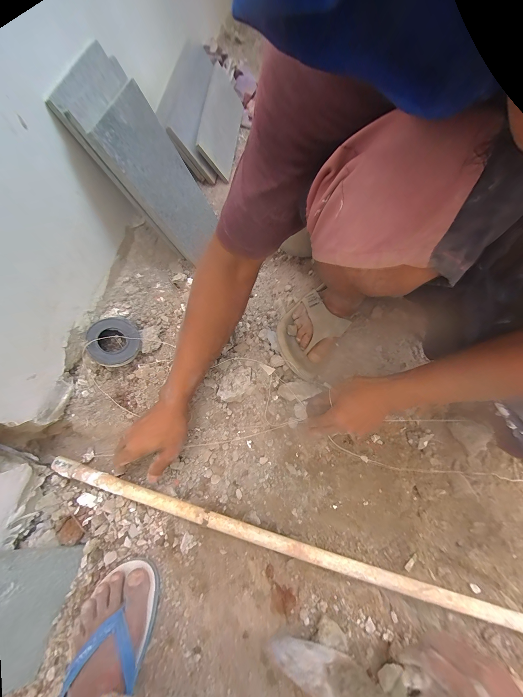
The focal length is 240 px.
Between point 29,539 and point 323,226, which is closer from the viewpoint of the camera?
point 323,226

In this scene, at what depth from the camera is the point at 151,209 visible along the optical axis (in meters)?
0.435

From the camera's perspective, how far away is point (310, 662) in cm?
31.2

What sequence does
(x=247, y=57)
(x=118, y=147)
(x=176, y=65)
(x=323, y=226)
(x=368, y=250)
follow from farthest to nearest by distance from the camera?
(x=247, y=57)
(x=176, y=65)
(x=118, y=147)
(x=323, y=226)
(x=368, y=250)

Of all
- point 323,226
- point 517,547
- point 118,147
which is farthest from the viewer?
point 517,547

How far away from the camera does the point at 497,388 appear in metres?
0.301

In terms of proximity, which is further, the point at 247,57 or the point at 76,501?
the point at 247,57

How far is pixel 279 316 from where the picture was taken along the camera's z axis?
55.1cm

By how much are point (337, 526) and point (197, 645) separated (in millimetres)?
276

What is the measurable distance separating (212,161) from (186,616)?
953 millimetres

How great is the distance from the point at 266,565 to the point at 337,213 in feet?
1.670

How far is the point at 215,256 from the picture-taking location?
306 mm

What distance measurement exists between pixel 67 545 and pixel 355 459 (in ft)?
1.648

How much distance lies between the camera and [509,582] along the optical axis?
41.5cm

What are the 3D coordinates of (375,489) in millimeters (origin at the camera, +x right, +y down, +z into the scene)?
(207, 256, 441)

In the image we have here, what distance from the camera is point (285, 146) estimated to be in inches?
7.99

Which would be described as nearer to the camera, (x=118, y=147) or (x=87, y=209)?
(x=118, y=147)

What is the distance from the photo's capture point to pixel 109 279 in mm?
493

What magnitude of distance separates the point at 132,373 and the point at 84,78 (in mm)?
443

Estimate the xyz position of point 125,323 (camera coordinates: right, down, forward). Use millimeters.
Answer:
(-251, -45, 448)

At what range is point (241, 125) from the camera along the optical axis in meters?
0.738

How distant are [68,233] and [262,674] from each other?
779mm

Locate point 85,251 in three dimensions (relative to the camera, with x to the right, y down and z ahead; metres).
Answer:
(-0.335, -0.185, 0.462)
